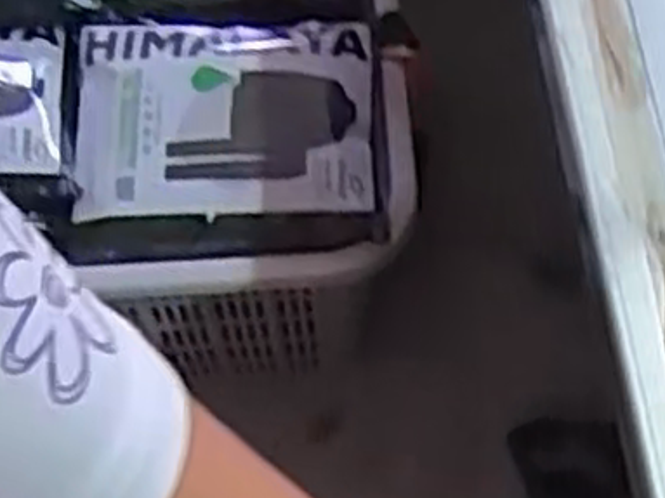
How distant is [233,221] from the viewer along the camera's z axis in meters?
1.111

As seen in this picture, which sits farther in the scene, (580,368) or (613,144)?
(580,368)

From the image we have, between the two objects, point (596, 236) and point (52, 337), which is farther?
point (596, 236)

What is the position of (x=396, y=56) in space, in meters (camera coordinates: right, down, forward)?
(0.062, -0.187, 1.190)

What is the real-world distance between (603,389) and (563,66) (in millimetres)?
773

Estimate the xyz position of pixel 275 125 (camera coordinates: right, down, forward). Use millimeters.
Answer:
(-53, -114, 1136)

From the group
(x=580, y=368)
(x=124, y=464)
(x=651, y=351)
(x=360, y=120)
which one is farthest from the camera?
(x=580, y=368)

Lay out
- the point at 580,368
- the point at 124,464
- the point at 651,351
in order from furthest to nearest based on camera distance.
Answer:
the point at 580,368
the point at 651,351
the point at 124,464

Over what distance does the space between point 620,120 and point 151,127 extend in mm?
560

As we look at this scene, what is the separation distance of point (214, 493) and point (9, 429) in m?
0.064

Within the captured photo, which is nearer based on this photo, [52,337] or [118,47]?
[52,337]

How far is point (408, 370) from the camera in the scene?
1451 mm

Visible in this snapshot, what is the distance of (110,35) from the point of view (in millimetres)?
1179

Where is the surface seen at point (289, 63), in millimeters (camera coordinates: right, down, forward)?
(-40, -174, 1154)

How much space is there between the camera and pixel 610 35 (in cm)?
70.2

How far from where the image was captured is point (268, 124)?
3.725ft

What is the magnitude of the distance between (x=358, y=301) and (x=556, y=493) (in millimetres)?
318

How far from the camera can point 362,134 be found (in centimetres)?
113.9

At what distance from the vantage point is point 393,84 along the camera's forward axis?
1188 millimetres

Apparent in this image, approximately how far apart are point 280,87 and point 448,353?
0.433 metres

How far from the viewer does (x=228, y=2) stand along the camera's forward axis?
3.970ft

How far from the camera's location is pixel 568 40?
722mm

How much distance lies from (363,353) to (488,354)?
149 mm
